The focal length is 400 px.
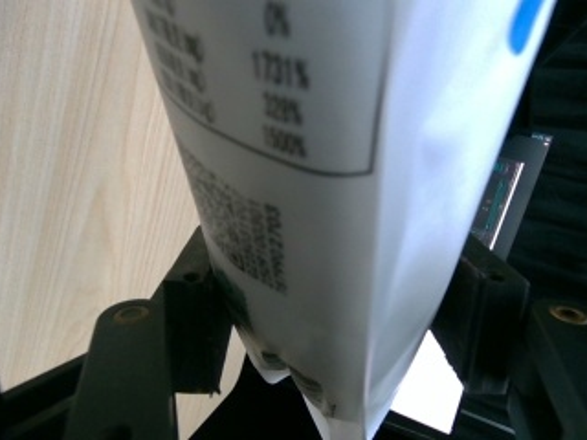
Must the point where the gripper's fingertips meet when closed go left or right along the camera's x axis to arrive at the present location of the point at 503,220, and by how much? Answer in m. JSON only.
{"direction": "right", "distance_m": 0.930}

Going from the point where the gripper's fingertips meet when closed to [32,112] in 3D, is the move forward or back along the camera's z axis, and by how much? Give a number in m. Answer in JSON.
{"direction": "forward", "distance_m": 0.051}

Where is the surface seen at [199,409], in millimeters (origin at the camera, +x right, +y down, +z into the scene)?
(-111, 224, 468)

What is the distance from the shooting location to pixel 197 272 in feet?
0.253

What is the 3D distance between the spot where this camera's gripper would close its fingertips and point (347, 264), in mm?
59

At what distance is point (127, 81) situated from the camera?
208 mm

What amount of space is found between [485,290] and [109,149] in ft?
0.652

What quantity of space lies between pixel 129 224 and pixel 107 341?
0.656 feet

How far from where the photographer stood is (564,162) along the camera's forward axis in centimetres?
182.1

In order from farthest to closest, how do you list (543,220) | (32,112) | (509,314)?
(543,220) → (32,112) → (509,314)

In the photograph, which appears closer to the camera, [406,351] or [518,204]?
[406,351]

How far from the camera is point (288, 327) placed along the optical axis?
0.222 feet

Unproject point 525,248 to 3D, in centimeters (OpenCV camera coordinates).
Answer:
(112.1, 13.7, 192.4)

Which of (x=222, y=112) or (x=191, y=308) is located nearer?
(x=222, y=112)

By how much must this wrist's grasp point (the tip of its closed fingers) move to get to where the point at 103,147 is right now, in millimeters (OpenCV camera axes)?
(-107, -44, 94)

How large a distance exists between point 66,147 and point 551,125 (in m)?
2.121

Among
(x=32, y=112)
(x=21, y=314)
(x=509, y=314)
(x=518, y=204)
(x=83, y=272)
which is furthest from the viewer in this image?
(x=518, y=204)

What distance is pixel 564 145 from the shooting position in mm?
1813

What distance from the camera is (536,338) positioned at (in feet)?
0.208

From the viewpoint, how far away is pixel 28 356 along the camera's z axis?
0.200 metres

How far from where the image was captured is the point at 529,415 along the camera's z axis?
6.6 cm

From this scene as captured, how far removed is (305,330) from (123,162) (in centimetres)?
19.3

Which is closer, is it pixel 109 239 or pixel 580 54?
pixel 109 239

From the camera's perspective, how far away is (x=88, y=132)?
194 millimetres

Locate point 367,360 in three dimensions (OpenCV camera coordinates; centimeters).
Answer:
(1.2, 2.3, 6.6)

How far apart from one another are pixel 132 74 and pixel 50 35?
0.168 ft

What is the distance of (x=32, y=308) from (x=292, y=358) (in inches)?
6.97
